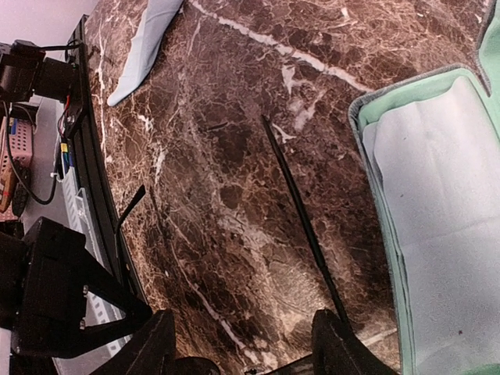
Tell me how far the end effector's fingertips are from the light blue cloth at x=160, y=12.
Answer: I'd put it at 0.265 metres.
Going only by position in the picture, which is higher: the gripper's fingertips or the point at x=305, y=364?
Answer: In the picture, the gripper's fingertips appear higher than the point at x=305, y=364.
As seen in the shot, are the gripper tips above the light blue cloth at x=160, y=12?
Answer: No.
